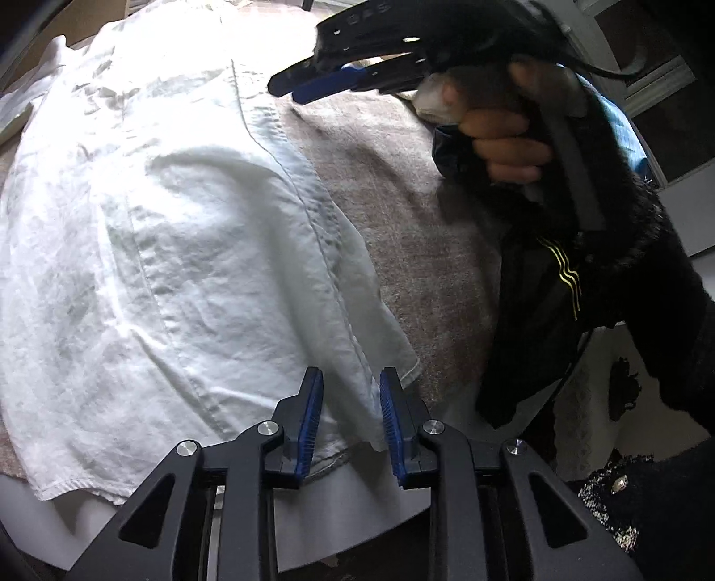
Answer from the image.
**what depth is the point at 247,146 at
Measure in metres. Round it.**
Around 0.14 metres

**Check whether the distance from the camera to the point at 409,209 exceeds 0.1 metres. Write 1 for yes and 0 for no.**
1

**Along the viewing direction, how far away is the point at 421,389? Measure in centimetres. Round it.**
Around 15 centimetres

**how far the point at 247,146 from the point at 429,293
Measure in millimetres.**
Around 145 millimetres

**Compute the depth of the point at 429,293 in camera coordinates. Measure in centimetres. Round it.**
Around 16 centimetres

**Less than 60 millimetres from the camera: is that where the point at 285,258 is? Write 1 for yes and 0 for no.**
0

